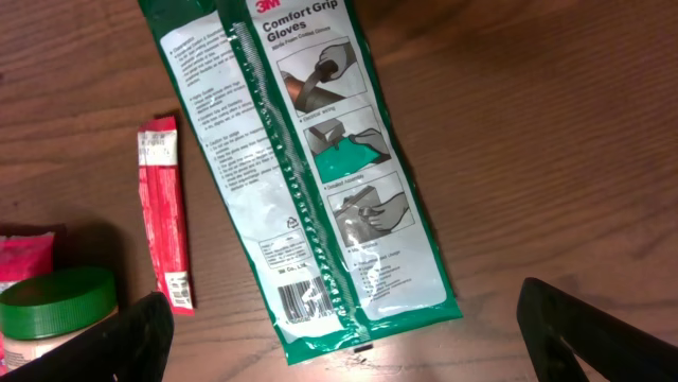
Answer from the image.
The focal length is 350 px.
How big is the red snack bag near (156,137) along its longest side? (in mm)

Approximately 147 millimetres.

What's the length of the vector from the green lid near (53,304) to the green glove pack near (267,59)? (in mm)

That's roughly 215 millimetres.

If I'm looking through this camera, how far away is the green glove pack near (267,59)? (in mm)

Its depth is about 225 millimetres.

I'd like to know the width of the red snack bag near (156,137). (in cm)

2.9 centimetres, roughly.

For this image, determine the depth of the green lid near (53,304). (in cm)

It's 22.6 centimetres away.

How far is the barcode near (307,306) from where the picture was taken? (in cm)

Somewhere near 25.5 centimetres.

